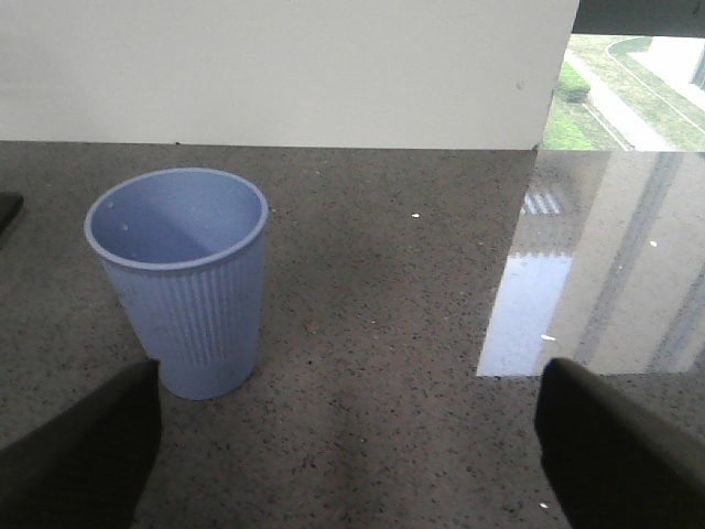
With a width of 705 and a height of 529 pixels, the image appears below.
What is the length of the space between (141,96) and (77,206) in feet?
0.405

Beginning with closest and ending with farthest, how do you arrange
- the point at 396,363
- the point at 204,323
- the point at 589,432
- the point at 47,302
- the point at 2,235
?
the point at 589,432, the point at 204,323, the point at 396,363, the point at 47,302, the point at 2,235

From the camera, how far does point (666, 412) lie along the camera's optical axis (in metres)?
0.309

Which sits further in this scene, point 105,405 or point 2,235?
point 2,235

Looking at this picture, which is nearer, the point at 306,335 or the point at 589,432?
the point at 589,432

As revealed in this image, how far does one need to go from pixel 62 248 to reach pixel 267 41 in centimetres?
23.8

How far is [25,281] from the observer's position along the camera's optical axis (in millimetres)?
369

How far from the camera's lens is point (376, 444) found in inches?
11.18

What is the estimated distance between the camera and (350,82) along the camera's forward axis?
0.496 meters

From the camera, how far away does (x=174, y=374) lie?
28.1 centimetres

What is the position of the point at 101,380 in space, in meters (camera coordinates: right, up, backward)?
(-0.144, -0.072, -0.307)

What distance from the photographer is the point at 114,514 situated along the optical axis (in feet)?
0.277

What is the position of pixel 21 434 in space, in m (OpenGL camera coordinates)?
(-0.172, -0.093, -0.279)

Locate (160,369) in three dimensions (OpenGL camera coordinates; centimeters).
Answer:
(-10.3, -6.1, -28.3)

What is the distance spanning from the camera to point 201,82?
49.0 cm

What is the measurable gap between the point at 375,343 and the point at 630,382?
6.08 inches

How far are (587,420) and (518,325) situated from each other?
277 mm

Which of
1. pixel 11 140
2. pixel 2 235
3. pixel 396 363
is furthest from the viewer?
pixel 11 140

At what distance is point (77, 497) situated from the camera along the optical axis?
76 millimetres

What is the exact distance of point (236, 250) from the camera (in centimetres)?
23.4

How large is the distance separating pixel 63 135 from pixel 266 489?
41.1 centimetres

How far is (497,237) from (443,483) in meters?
0.220
